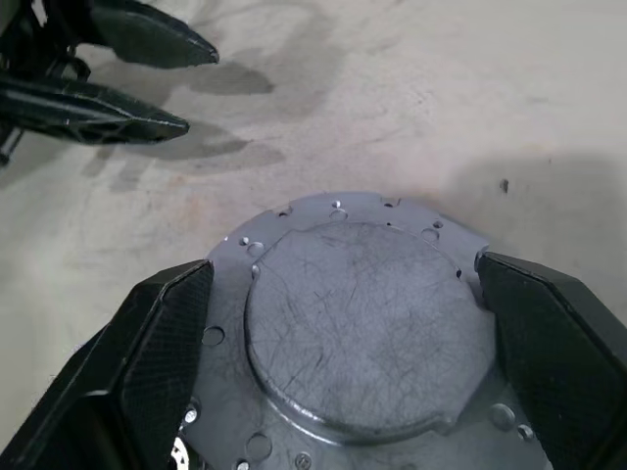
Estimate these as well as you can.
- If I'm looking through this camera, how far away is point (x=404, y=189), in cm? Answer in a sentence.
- In camera coordinates, point (x=404, y=189) has a depth of 15.6 cm.
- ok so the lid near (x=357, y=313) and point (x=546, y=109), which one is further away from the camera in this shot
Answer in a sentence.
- In this photo, of the lid near (x=357, y=313) and point (x=546, y=109), the more distant one is point (x=546, y=109).
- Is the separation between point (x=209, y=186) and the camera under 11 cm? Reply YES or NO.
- NO
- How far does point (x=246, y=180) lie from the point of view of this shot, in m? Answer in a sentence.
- Point (x=246, y=180) sits 0.175 m from the camera.
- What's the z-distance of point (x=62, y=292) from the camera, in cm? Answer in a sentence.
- Seen from the camera, point (x=62, y=292) lies at a depth of 16.8 cm.
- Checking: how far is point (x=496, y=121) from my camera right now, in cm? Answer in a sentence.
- The estimated depth of point (x=496, y=121) from the camera is 16.1 cm.
